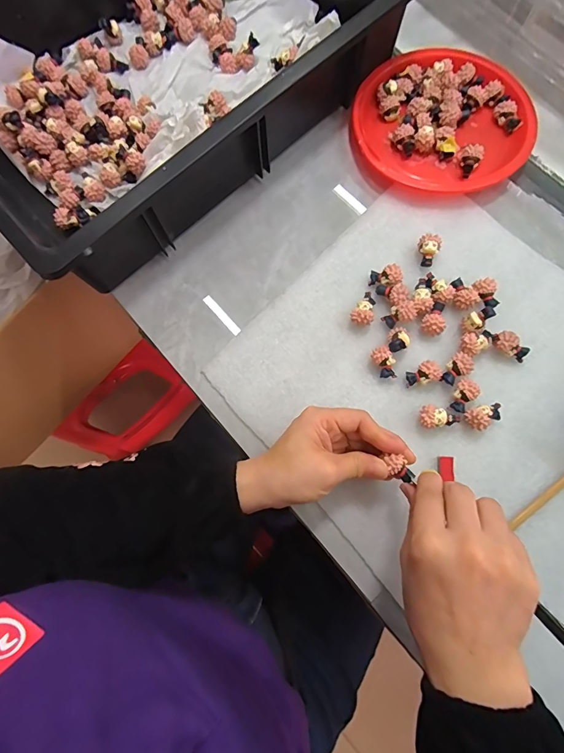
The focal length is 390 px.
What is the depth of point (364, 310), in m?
0.353
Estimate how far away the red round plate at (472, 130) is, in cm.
40.8
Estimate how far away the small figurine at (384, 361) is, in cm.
34.9
